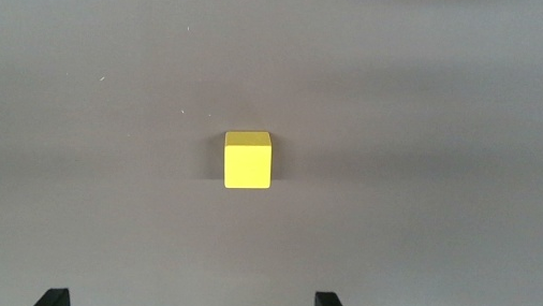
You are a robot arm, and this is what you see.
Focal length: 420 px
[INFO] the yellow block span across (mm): 48
